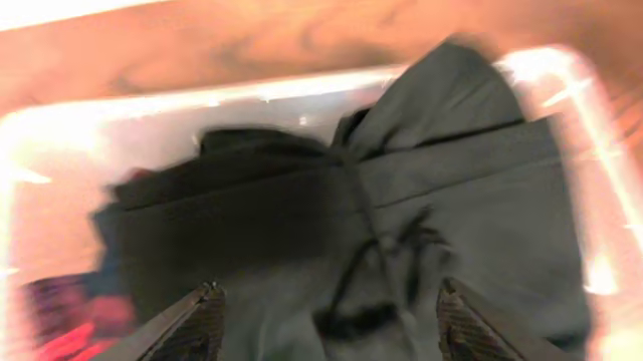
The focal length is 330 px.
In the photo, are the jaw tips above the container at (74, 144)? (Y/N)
N
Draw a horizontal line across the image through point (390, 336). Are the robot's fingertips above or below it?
above
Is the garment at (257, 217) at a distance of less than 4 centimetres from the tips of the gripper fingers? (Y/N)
N
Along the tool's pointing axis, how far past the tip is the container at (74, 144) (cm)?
12.0
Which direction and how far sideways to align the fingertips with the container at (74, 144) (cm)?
15.5 to the left
